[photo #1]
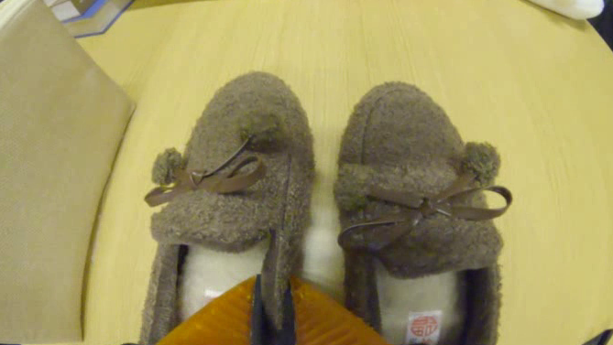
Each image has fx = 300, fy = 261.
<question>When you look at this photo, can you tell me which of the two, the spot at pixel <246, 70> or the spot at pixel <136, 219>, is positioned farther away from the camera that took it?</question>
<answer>The spot at pixel <246, 70> is the more distant one.</answer>
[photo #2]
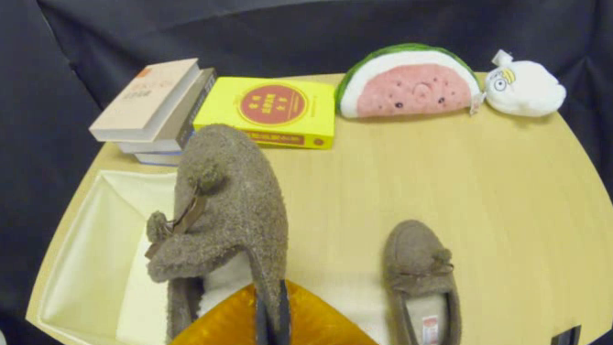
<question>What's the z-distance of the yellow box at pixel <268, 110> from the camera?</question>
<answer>Approximately 54.6 cm.</answer>
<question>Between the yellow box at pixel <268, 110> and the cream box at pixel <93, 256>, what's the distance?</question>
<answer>It's about 41.9 cm.</answer>
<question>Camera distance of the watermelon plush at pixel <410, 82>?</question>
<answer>The watermelon plush at pixel <410, 82> sits about 50.4 cm away.</answer>
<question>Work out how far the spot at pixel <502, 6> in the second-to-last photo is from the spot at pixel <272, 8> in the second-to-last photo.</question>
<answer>Somewhere around 33.0 cm.</answer>
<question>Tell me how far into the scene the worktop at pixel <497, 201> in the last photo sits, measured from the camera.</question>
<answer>That's 41.6 cm.</answer>
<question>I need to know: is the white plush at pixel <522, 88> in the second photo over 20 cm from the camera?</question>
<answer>yes</answer>
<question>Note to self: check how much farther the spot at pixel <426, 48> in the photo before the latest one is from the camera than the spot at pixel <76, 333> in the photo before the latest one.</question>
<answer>11.2 cm behind.</answer>
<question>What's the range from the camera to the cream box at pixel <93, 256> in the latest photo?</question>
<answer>Maybe 30.6 cm.</answer>
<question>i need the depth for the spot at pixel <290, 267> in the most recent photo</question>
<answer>Roughly 38.1 cm from the viewpoint.</answer>
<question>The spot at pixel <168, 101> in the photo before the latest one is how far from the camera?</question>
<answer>Looks like 22.3 cm.</answer>
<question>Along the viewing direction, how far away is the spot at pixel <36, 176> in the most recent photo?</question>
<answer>Estimated at 72.7 cm.</answer>
